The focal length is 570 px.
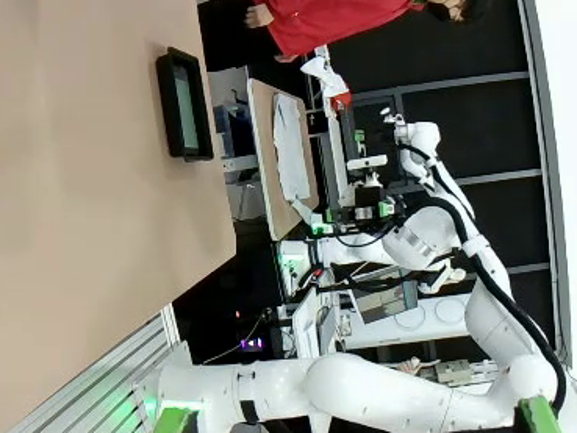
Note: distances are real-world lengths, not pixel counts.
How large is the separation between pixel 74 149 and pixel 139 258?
187 millimetres

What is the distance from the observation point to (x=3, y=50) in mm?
496

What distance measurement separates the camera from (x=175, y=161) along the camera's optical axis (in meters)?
0.912

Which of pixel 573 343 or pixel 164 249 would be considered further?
pixel 573 343

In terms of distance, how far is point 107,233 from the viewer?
2.189 ft

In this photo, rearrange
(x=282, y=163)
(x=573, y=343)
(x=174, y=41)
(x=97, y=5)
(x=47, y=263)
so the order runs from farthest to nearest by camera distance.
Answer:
(x=573, y=343) > (x=282, y=163) > (x=174, y=41) > (x=97, y=5) > (x=47, y=263)

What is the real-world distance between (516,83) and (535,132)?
0.447 meters

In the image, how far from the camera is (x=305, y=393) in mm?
958

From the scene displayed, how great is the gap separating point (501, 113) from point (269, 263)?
3238 millimetres

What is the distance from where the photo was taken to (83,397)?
2.559ft

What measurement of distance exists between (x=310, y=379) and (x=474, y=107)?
4.103 metres

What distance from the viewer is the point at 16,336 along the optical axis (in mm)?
466

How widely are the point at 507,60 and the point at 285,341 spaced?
3442 millimetres

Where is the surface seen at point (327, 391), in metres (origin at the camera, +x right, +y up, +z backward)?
(0.061, -0.290, -0.908)

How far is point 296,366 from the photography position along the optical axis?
3.275 feet

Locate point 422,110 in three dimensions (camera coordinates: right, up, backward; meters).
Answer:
(1.119, 0.909, -4.638)

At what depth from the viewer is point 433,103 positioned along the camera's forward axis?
461.2 centimetres

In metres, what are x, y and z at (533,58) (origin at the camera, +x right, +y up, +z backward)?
(2.022, 1.363, -4.325)

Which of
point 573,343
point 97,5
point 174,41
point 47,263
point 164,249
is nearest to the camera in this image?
point 47,263

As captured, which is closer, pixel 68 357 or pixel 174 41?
pixel 68 357

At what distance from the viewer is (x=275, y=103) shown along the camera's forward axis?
2.286 meters

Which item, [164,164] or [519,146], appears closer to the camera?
[164,164]

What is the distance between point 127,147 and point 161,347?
454mm
